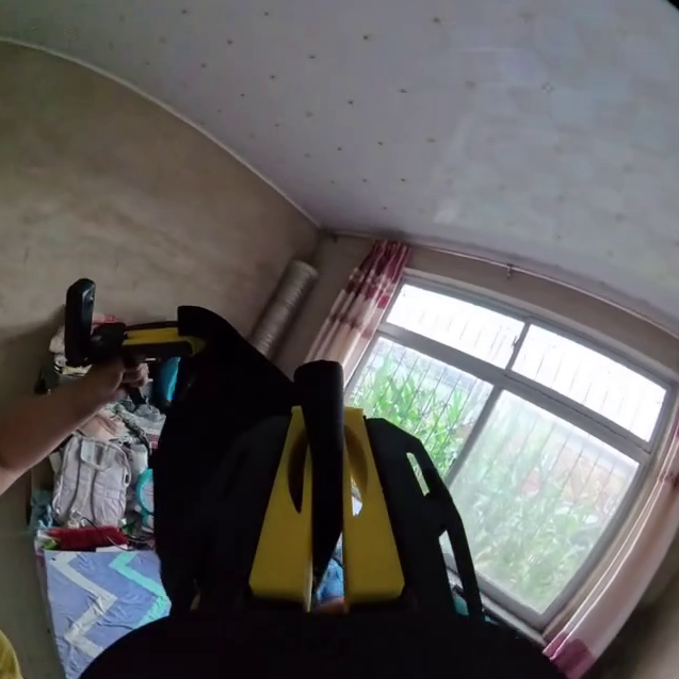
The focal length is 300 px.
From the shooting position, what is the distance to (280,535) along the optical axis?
5.9 cm

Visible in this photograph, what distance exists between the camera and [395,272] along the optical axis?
2.790 m

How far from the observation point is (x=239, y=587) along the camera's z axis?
0.151 ft

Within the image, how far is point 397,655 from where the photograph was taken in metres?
0.031

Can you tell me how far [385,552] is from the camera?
0.185ft

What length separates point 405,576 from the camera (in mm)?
51

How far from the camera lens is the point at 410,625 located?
0.120 feet

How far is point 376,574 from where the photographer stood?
2.03 inches
